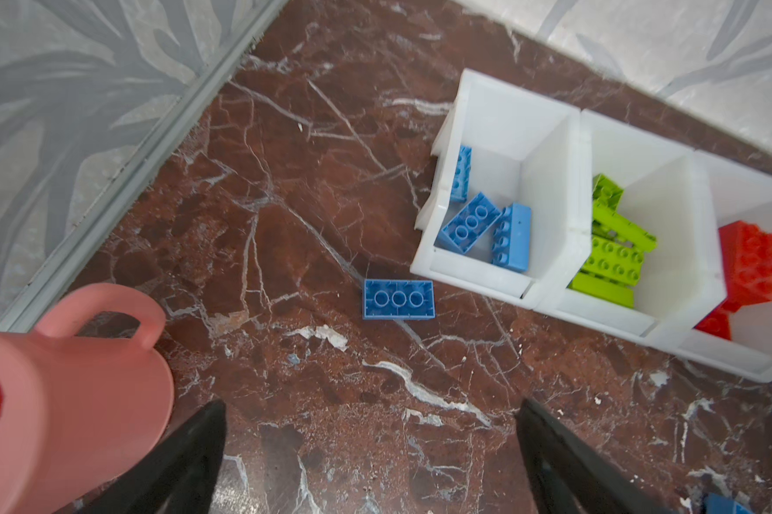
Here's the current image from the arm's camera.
With y growing downward, would a filter keeping objects whose y is smaller than the y of the blue lego at (464, 185) keep the blue studded plastic brick at (393, 298)?

no

With y measured upward from the image's bottom edge, is the y of the blue studded plastic brick at (393, 298) greater than the y of the blue lego at (464, 185)?

no

